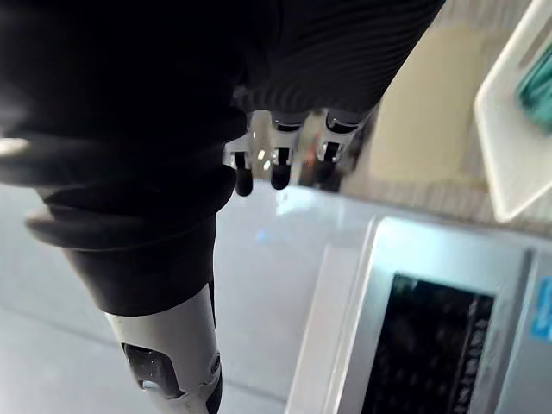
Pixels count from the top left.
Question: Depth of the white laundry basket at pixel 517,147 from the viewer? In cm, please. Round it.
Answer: about 53 centimeters

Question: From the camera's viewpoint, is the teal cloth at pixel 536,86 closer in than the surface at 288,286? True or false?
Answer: true

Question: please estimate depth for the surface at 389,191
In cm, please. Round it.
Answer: about 63 centimeters

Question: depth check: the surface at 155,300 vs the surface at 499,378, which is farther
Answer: the surface at 499,378

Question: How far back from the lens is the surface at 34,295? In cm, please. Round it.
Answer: about 91 centimeters

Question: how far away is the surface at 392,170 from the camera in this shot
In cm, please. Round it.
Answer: about 65 centimeters

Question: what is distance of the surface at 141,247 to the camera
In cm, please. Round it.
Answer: about 6 centimeters

